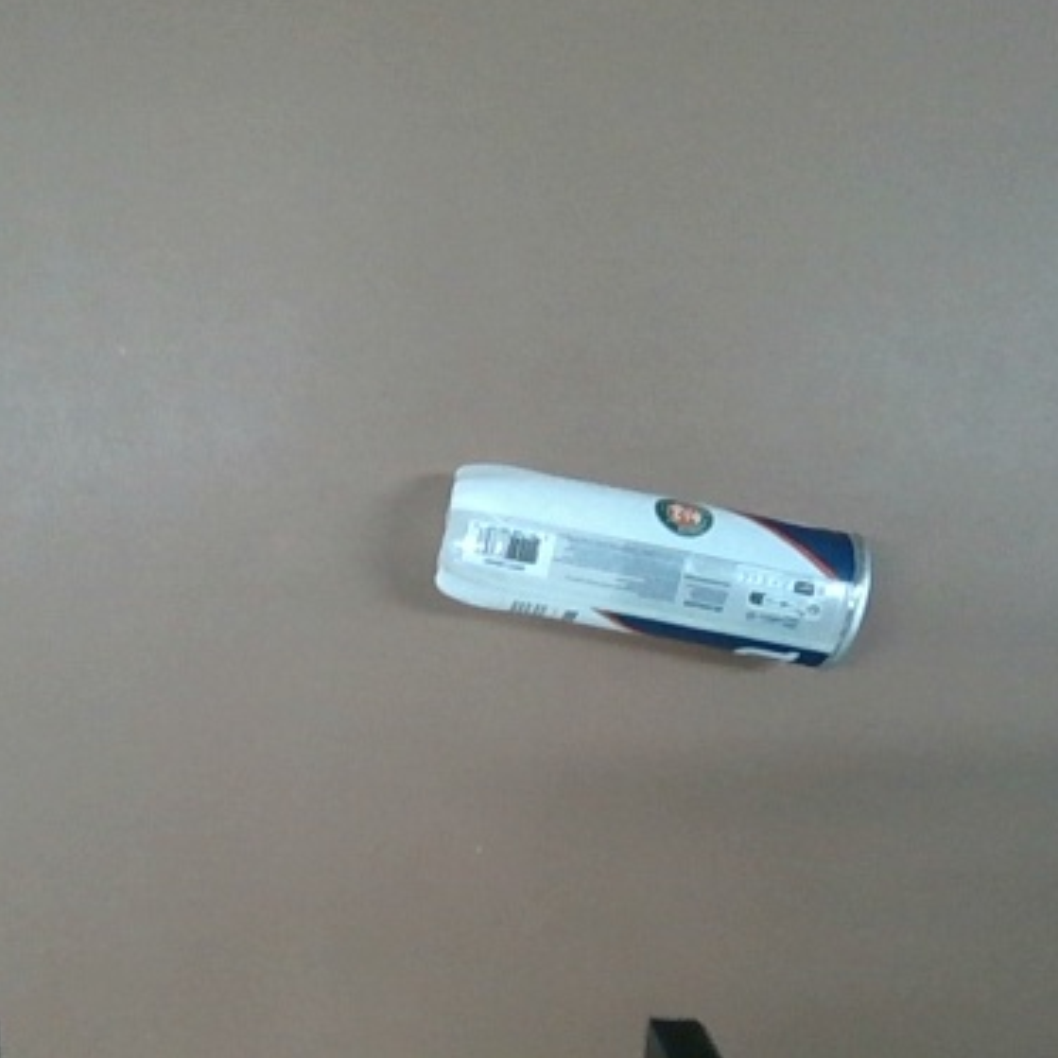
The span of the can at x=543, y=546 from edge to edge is 0.069m.
